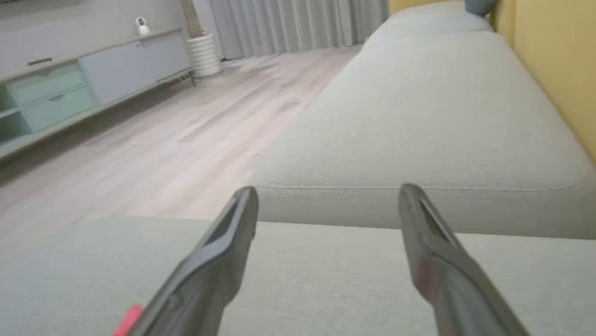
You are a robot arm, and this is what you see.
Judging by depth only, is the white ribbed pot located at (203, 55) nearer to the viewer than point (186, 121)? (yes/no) no
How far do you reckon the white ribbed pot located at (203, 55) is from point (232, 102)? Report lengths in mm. approx. 1217mm
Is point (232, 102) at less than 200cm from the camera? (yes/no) no
